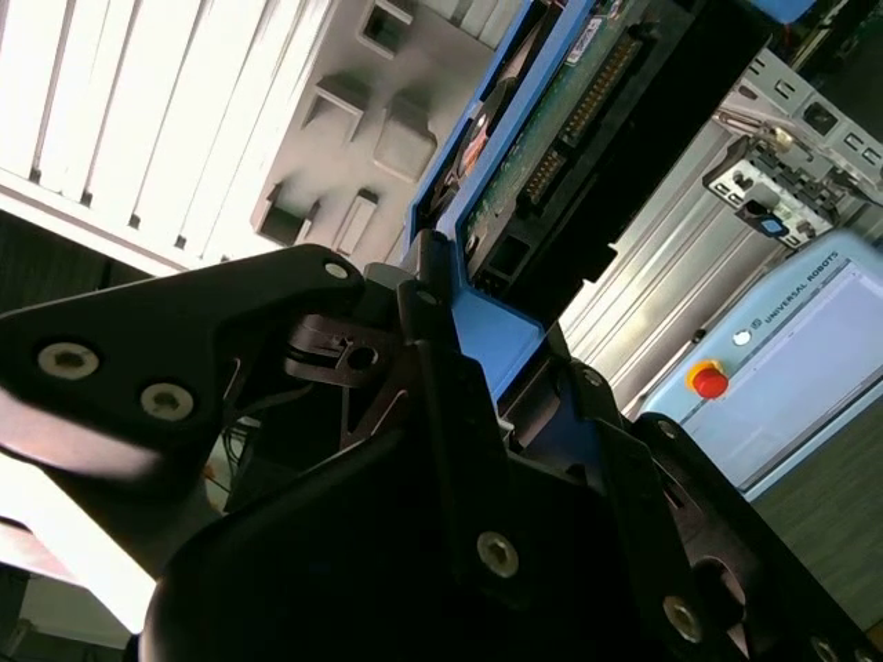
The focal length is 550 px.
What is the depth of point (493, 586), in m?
0.064
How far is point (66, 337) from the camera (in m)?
0.070
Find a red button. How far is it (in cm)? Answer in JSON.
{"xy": [709, 382], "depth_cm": 50.6}
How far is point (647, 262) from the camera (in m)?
0.507
